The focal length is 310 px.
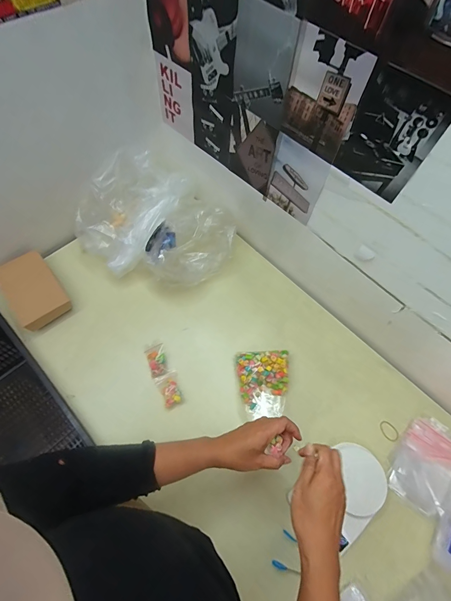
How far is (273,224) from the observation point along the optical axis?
728mm

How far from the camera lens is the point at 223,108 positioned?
0.623m

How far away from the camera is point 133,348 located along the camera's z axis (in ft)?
2.406

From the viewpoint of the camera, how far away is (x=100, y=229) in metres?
0.750

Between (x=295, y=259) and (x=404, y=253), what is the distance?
0.813ft

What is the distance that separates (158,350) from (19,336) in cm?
32.3

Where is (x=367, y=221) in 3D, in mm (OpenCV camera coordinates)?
(252, -140, 543)

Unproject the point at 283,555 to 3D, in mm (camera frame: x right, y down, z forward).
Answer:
(103, 458, 549)

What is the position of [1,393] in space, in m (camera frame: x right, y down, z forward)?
(-0.663, 0.275, 0.904)

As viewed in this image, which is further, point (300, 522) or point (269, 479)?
point (269, 479)

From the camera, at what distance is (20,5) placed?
1.621 feet

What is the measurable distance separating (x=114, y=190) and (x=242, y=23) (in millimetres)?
478

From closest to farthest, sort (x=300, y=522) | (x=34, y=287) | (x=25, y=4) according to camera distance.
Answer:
(x=300, y=522) < (x=25, y=4) < (x=34, y=287)

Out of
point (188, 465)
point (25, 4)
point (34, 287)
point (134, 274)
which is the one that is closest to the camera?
point (188, 465)

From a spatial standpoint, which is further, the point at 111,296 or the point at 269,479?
the point at 111,296

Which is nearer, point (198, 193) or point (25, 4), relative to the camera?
point (25, 4)

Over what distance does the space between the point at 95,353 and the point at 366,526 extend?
0.666 metres

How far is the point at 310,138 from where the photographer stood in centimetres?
51.9

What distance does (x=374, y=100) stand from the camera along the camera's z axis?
0.411m

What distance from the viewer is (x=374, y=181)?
487 millimetres

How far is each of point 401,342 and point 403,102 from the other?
48.9 cm

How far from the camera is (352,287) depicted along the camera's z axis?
26.55 inches

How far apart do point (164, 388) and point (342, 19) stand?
26.62 inches
